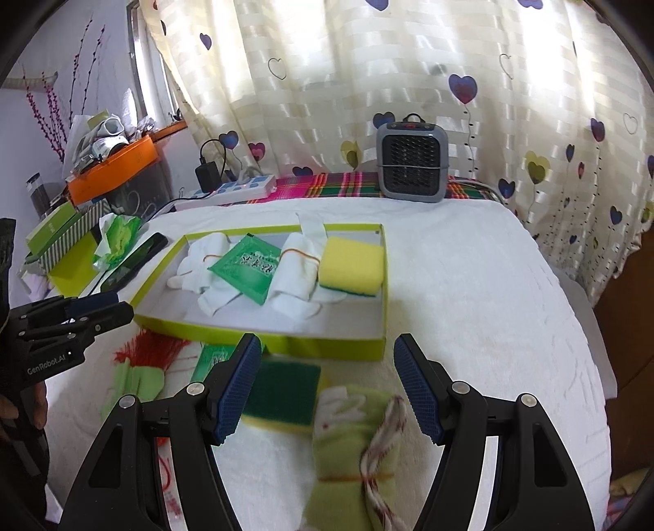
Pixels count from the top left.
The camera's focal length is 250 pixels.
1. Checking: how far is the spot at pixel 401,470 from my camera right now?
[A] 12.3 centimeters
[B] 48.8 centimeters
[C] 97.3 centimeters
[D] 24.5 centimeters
[A]
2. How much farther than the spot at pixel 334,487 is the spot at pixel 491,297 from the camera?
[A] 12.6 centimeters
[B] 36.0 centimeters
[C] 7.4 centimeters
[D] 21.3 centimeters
[A]
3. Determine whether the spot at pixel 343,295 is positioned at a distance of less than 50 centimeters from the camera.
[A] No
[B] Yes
[B]
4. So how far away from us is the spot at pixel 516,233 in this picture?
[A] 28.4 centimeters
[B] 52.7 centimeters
[A]
